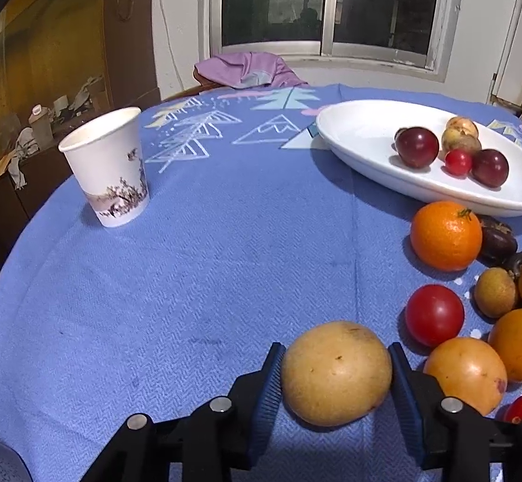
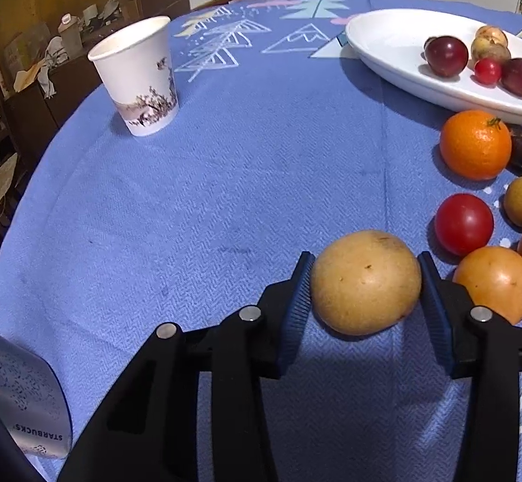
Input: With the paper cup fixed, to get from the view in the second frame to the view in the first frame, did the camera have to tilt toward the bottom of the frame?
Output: no
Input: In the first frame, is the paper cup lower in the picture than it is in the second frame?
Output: yes
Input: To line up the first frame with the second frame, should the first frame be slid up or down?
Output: up
